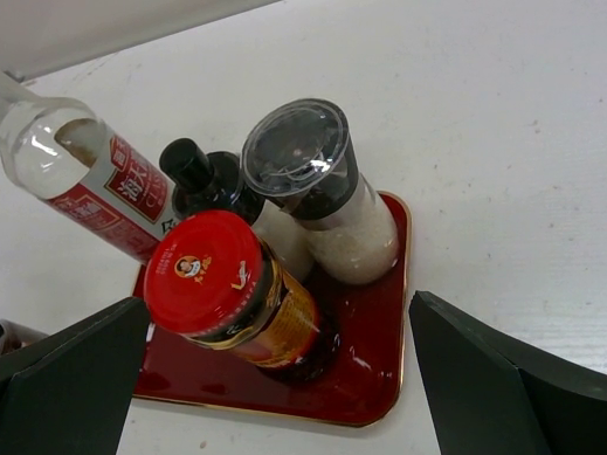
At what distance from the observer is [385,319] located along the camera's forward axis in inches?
12.30

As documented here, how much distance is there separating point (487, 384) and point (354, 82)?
386mm

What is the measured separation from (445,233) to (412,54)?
7.43 inches

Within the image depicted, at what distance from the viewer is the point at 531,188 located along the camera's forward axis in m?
0.322

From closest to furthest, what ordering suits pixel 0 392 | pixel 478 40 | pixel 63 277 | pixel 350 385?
1. pixel 0 392
2. pixel 350 385
3. pixel 478 40
4. pixel 63 277

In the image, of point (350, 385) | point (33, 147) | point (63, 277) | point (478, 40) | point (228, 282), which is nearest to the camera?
point (228, 282)

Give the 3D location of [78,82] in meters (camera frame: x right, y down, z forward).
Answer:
(-0.325, -0.210, 0.662)

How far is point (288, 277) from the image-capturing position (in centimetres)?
25.7

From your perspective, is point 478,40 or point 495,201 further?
point 478,40

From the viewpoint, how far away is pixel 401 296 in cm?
31.1

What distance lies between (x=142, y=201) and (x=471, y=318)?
9.54 inches

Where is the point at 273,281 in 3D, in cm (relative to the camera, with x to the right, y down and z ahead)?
(-1.5, 2.7, 23.1)

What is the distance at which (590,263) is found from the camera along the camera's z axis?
284 millimetres

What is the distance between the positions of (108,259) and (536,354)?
43.9 centimetres

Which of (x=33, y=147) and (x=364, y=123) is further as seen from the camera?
(x=364, y=123)

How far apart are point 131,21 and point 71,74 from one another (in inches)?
4.81

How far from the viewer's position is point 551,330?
0.901 feet

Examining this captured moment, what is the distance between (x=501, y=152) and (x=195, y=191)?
0.225m

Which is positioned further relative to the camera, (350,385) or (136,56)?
(136,56)

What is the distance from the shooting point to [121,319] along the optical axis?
0.124 metres

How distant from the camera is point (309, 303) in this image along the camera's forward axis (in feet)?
0.914

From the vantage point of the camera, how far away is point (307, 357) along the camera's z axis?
11.20 inches

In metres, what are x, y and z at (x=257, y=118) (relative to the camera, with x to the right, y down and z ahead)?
(-0.046, -0.109, 0.468)
